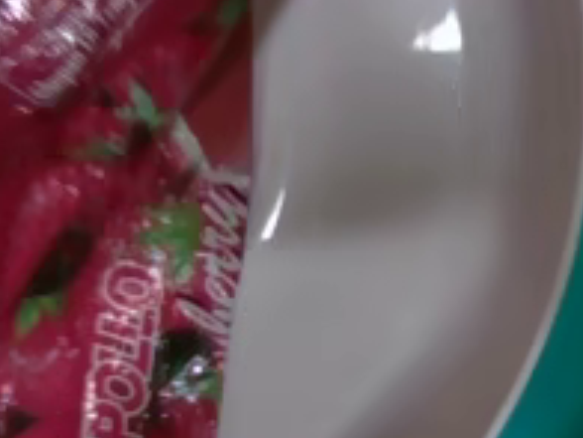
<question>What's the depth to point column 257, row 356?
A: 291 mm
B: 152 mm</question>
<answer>B</answer>
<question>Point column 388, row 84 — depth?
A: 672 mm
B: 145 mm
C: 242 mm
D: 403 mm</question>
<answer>B</answer>
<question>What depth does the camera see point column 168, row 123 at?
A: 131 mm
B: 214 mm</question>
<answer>A</answer>
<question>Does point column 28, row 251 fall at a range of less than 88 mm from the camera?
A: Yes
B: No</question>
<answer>B</answer>
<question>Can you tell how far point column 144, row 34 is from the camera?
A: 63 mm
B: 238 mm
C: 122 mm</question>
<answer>C</answer>
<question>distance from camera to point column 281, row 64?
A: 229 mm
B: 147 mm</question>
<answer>B</answer>
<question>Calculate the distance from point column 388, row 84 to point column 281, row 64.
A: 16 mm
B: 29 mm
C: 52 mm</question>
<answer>A</answer>
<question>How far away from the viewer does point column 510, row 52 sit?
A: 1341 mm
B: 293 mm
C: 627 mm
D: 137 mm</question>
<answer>D</answer>
